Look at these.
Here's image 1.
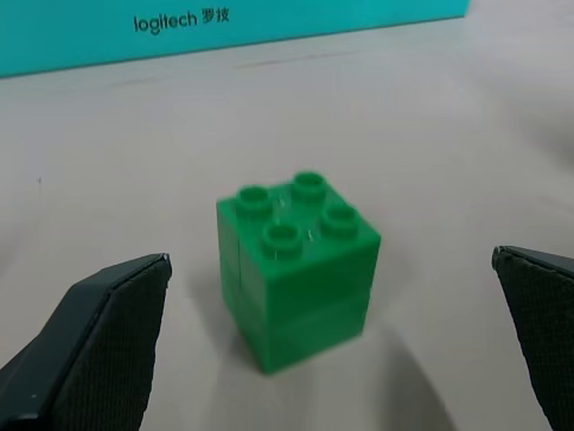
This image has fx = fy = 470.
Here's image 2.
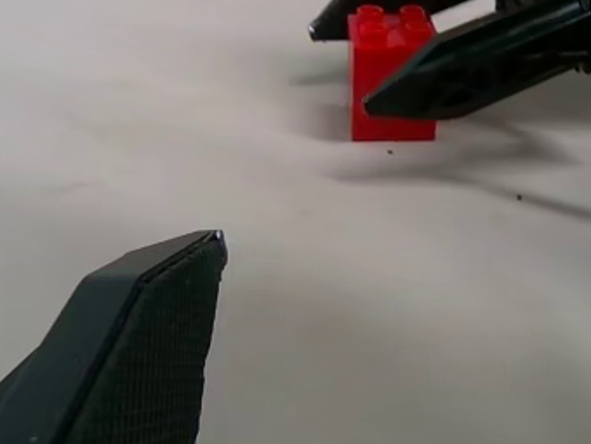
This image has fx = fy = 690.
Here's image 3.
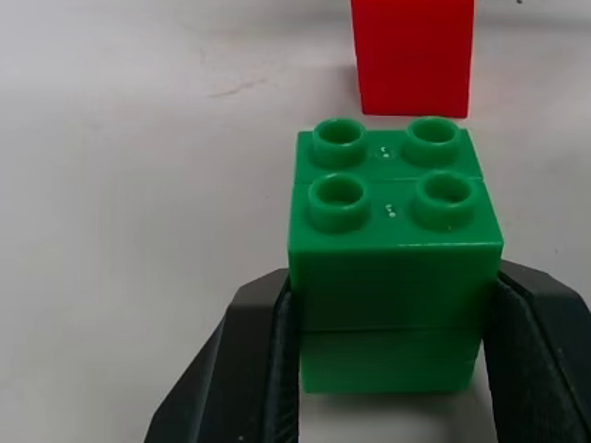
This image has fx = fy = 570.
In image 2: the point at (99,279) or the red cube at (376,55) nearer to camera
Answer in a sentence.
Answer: The point at (99,279) is in front.
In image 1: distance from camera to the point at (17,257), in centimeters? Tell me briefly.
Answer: Depth: 14.6 centimeters.
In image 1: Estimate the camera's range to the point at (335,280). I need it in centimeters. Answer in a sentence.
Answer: The camera is 10.9 centimeters from the point at (335,280).
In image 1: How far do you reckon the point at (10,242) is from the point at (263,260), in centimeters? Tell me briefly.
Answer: About 9.8 centimeters apart.
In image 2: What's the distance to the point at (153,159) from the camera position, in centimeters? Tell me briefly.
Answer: 23.2 centimeters, roughly.
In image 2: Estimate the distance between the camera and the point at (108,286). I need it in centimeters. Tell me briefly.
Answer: Roughly 7.9 centimeters from the viewpoint.
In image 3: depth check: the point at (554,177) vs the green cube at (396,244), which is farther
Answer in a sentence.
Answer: The point at (554,177) is the farther one.
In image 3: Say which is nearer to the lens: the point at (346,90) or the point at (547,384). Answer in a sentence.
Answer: The point at (547,384) sits closer.
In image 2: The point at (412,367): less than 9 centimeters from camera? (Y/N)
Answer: N
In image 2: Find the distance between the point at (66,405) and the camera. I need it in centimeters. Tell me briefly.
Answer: 6.4 centimeters, roughly.
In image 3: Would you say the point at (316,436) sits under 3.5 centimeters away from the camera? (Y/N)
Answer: N
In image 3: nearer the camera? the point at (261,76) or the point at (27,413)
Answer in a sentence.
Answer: The point at (27,413) is closer.
